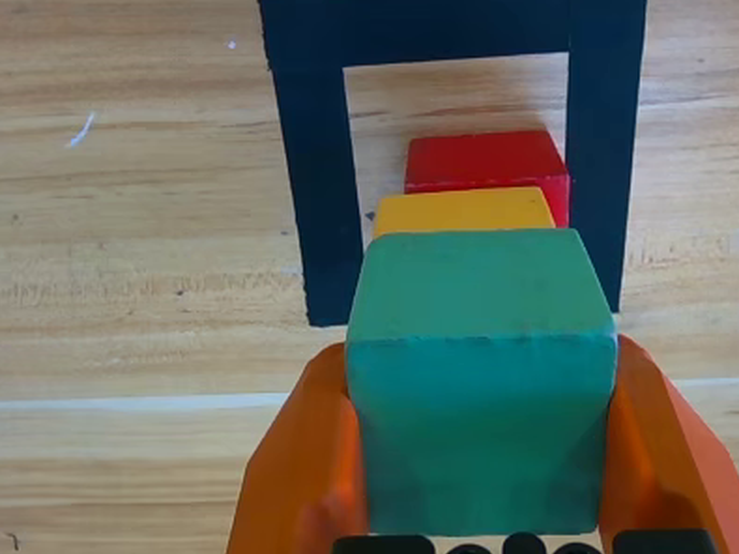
- Planning a pinch grasp on the green block: how wide is it?
- 0.040 meters
- Report the depth value at the green block.
- 0.110 meters
